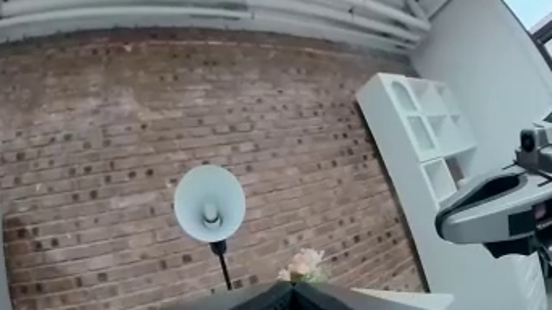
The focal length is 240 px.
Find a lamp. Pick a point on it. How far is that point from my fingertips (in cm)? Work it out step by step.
Where the fingertips would meet: pixel (304, 276), depth: about 11.0 cm
Lamp: pixel (209, 196), depth: about 50.6 cm
Forward = object depth - fingertip depth = 50.6 - 11.0 = 39.6 cm
Right of the fingertips: about -17.5 cm
Down from the fingertips: about 1.5 cm
Total distance = sqrt(forward^2 + right^2 + down^2) = sqrt(39.6^2 + (-17.5)^2 + 1.5^2) = 43.3 cm
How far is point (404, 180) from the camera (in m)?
1.49
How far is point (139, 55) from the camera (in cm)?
121.2
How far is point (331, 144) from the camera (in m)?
1.56
